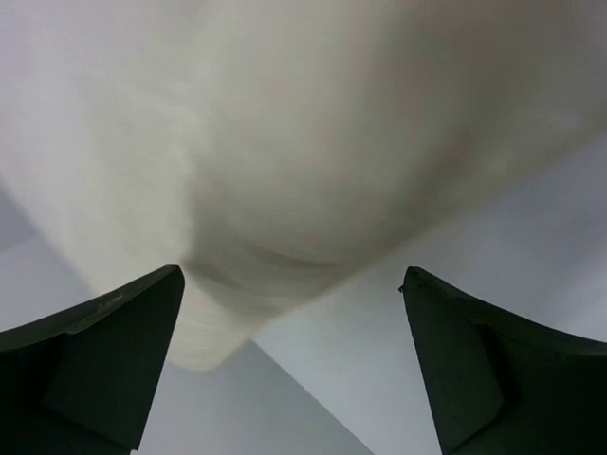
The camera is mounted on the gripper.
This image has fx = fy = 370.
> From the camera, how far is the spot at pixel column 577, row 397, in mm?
Somewhere near 55mm.
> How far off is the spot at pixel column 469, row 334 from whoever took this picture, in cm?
I'd estimate 9cm.
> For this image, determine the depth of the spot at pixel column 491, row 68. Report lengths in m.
Maybe 0.12m.
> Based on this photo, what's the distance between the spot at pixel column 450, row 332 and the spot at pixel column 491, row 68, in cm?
Just about 8cm.
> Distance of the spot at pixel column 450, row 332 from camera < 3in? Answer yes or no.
no
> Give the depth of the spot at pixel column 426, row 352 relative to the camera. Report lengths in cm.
I'd say 12cm.
